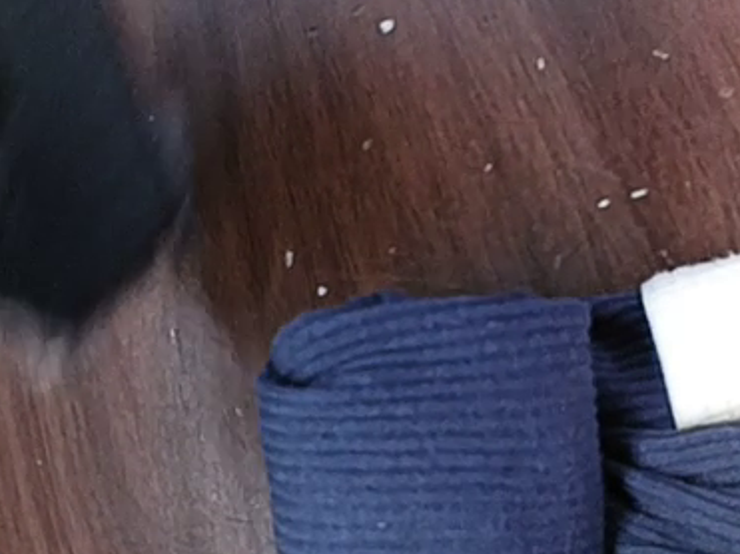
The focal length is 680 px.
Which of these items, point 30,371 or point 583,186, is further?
point 30,371

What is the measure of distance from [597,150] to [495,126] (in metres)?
0.018

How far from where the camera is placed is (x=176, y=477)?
0.136 m

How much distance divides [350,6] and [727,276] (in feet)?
0.298

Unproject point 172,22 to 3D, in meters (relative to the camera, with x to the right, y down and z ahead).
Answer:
(-0.049, -0.062, 0.154)

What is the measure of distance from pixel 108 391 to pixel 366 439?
98 mm

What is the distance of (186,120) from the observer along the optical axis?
14.6cm

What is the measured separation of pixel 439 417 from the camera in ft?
0.233

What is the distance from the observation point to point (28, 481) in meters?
0.161

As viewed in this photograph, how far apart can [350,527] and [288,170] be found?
3.08 inches

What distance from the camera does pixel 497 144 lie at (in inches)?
4.39

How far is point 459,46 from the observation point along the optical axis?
0.384 ft

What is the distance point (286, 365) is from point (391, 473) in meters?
0.018

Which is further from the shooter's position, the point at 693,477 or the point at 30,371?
the point at 30,371

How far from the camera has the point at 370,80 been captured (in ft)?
0.410

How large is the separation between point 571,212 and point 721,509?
0.053 meters

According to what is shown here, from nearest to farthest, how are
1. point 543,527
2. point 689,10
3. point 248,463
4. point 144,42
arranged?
1. point 543,527
2. point 689,10
3. point 248,463
4. point 144,42

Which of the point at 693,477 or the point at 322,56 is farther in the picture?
the point at 322,56

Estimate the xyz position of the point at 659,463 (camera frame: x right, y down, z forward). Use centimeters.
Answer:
(3.5, 2.2, 7.4)

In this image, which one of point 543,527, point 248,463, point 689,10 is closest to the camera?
point 543,527

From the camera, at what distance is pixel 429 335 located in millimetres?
73

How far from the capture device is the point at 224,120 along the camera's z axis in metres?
0.140

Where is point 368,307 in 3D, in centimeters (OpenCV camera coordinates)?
(0.0, 0.3, 7.5)
